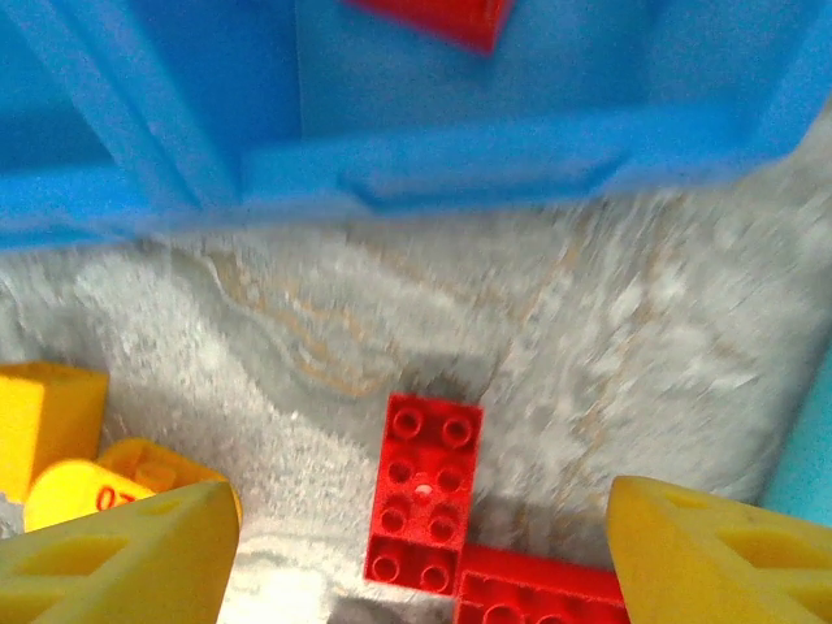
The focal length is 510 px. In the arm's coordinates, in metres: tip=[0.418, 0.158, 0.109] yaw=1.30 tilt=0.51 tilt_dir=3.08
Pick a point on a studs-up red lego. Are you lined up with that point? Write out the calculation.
Studs-up red lego: at (432, 434)
Going straight down, the gripper lands at: (447, 434)
Gap right in the image ≈ -0.005 m
Gap up in the image ≈ 0.000 m
Image right, in the arm's axes = (cos(yaw), sin(yaw)) = (cos(1.30), sin(1.30)) = (0.267, 0.964)
Image up, in the arm's axes = (-sin(yaw), cos(yaw)) = (-0.964, 0.267)
Move = gap right × image right + gap up × image up = -0.005 × (0.267, 0.964) + 0.000 × (-0.964, 0.267) = (-0.001, -0.005) m
New position = tip + move = (0.418, 0.158) + (-0.001, -0.005) = (0.417, 0.153) m
Distance to move = √((-0.001)² + (-0.005)²) = 0.005 m
Lined up (within 0.02 m)? 0.005 < 0.02, so yes
